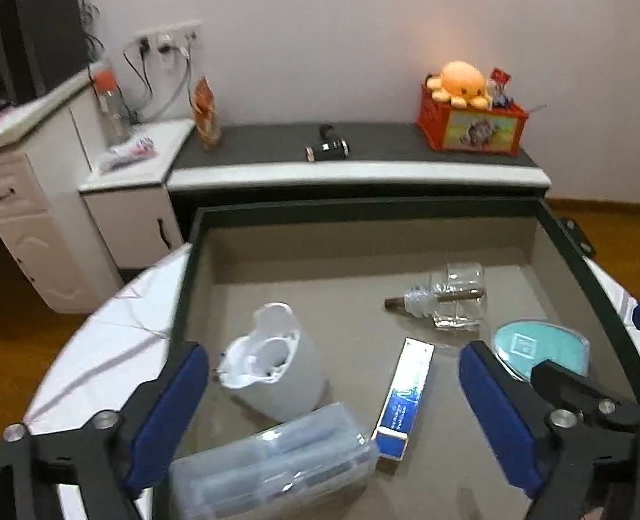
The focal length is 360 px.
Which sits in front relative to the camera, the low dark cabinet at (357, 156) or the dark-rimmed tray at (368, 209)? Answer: The dark-rimmed tray
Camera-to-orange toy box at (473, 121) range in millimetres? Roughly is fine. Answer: 973 millimeters
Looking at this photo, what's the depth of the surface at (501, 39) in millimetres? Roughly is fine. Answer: 960 millimeters
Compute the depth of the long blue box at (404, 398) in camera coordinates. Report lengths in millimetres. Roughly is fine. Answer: 189 millimeters
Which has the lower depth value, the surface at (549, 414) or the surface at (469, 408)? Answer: The surface at (549, 414)
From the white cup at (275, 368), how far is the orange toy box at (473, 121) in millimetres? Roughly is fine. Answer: 1051 millimeters
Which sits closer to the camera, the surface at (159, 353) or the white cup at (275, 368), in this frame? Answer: The white cup at (275, 368)
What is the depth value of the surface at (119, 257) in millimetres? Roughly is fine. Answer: 1100 millimeters
